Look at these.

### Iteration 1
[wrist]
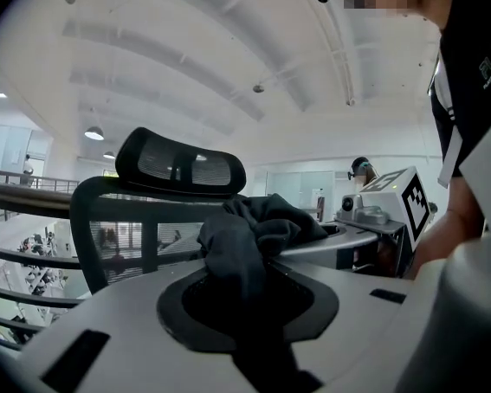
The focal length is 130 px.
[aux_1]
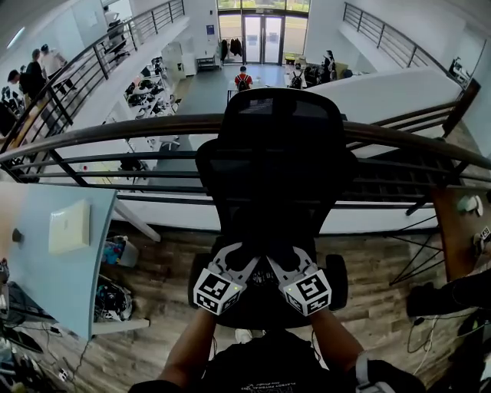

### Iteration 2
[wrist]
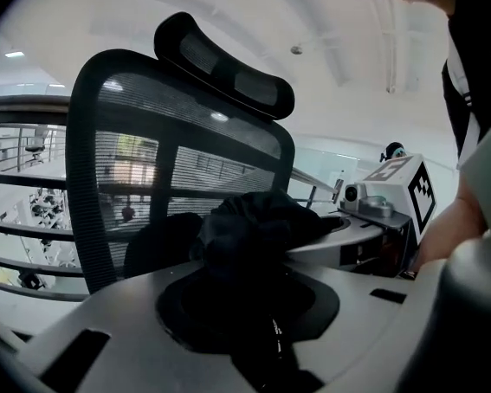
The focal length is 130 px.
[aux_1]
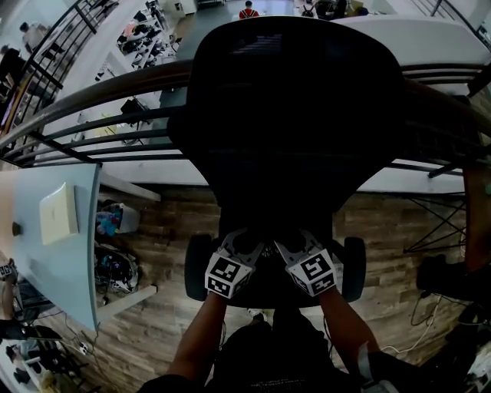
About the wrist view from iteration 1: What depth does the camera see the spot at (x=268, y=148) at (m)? Around 3.70m.
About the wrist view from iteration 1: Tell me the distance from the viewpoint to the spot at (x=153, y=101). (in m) Around 2.69m.
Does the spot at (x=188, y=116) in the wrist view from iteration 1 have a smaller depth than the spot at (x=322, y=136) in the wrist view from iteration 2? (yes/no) No.
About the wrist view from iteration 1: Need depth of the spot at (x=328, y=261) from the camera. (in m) Around 0.09m.
